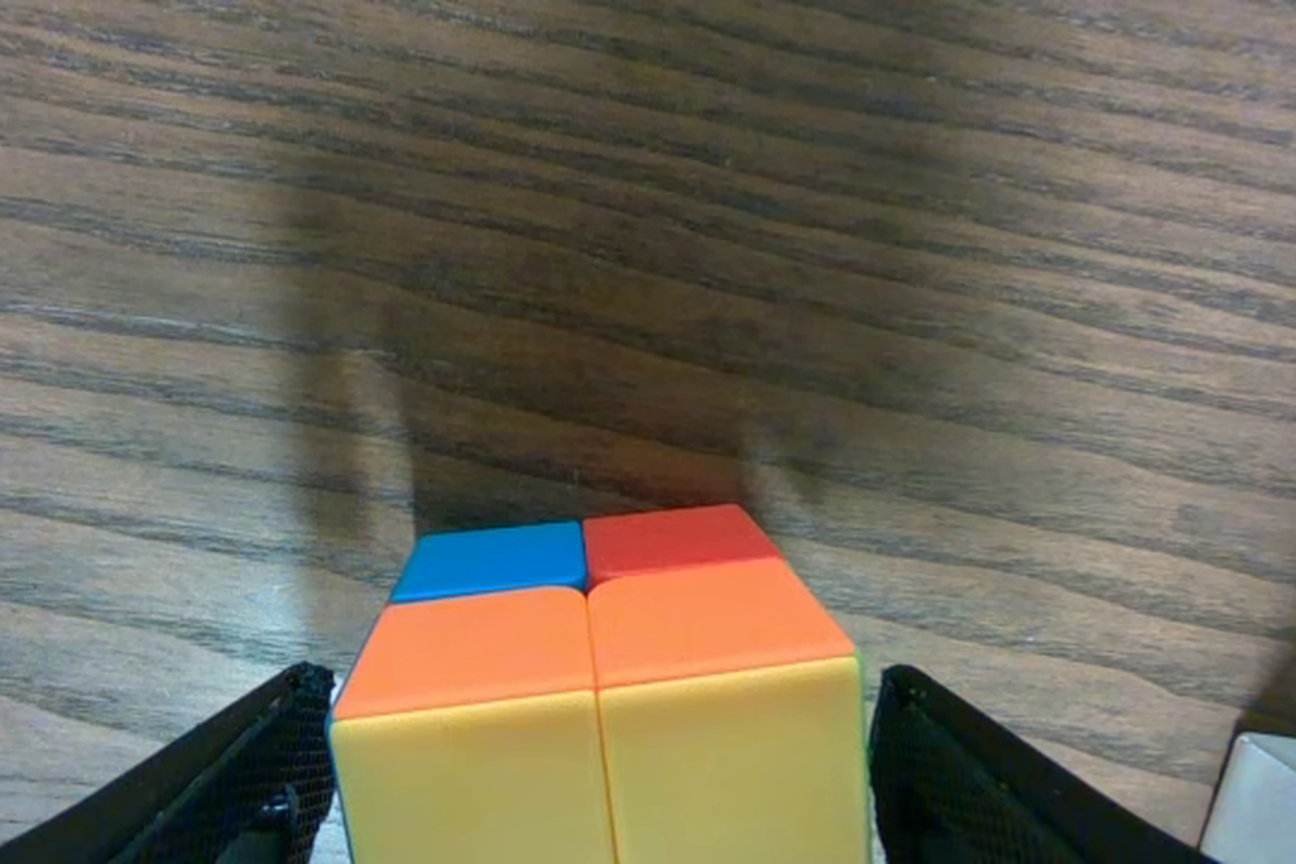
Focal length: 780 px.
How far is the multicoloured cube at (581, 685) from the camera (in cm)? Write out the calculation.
True size ≈ 5.1 cm
Opposite edges: (346, 685), (860, 685)
Apparent size = 860 - 346 = 514 px
Depth = focal length * true size / apparent size = 780 * 5.1 / 514 = 7.7 cm
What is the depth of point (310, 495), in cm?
11.5
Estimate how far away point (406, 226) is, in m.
0.109
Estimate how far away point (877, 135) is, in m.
0.111
